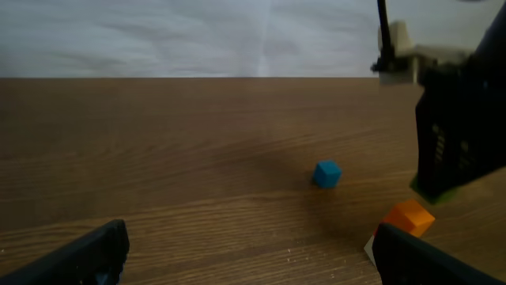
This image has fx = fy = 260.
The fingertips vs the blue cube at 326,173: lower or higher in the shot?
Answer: lower
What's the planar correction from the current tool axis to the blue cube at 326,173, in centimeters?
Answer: right: 9.4 cm, down: 12.2 cm
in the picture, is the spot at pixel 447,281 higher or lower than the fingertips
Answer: lower
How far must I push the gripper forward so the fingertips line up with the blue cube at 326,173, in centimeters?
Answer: about 23.3 cm
